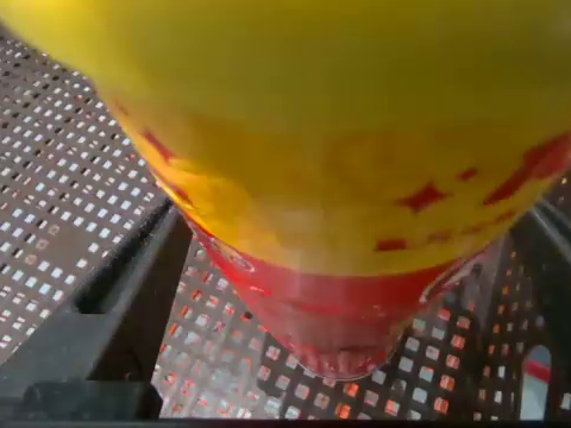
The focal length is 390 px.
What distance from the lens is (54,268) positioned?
0.261 metres

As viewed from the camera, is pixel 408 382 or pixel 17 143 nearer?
pixel 408 382

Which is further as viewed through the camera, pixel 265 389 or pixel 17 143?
pixel 17 143

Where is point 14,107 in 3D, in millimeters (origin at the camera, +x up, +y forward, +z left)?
(81, 316, 205)

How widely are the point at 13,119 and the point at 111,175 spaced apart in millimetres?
98

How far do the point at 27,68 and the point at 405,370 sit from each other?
0.359 metres

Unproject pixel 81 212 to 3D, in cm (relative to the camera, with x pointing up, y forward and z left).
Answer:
(0.1, 27.5, 13.7)

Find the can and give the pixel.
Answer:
[345,178]

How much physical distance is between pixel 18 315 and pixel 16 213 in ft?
0.242

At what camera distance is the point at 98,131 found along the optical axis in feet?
0.979

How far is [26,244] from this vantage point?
0.271 meters

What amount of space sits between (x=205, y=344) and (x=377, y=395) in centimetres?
10.0

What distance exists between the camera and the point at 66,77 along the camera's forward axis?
319 millimetres

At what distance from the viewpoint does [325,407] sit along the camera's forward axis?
0.203m

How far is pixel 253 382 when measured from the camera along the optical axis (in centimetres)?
21.6

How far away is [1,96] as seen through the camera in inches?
12.65

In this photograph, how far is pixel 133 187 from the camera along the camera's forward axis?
278mm
